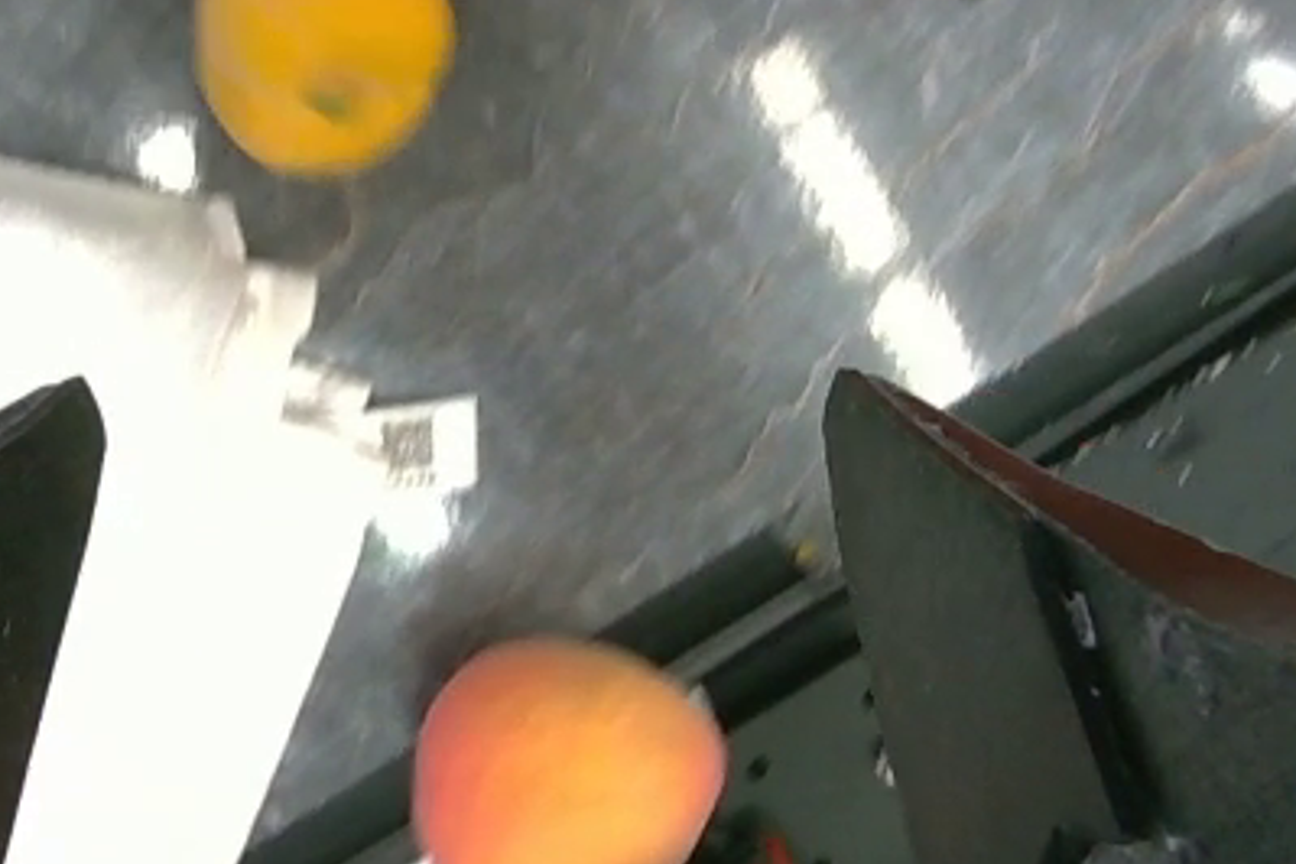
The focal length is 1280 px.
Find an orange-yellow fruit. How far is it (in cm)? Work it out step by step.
Position in the image: (566, 774)
Opposite edges: (424, 728), (683, 857)
Apparent size = sqrt((683 - 424)^2 + (857 - 728)^2) = 289 px
Actual size: about 7.2 cm
Depth = focal length * actual size / apparent size = 1280 * 7.2 / 289 = 31.9 cm
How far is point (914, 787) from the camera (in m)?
0.120
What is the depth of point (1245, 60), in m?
0.364
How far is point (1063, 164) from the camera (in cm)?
36.2
